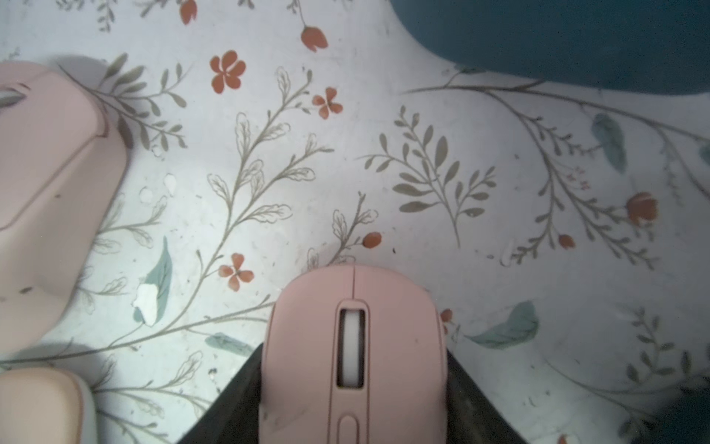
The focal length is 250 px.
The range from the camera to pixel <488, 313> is 9.9 cm.
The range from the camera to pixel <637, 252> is 9.7 cm.
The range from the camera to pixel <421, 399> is 7.2 cm.
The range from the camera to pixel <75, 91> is 9.2 cm.
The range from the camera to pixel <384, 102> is 10.4 cm.
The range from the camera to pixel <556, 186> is 9.9 cm.
